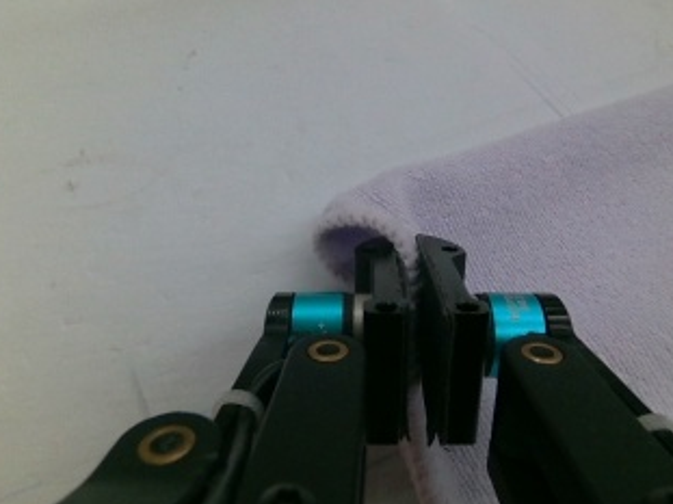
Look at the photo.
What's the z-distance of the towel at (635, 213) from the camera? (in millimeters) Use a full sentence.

The towel at (635, 213) sits 134 mm from the camera.

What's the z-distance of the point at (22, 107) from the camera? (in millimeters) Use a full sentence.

The point at (22, 107) sits 143 mm from the camera.

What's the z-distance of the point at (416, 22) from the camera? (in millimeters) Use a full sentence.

The point at (416, 22) sits 178 mm from the camera.

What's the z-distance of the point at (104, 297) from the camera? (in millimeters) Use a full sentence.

The point at (104, 297) sits 111 mm from the camera.

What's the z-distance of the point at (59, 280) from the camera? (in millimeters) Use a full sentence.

The point at (59, 280) sits 113 mm from the camera.

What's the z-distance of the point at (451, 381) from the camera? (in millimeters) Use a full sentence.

The point at (451, 381) sits 75 mm from the camera.

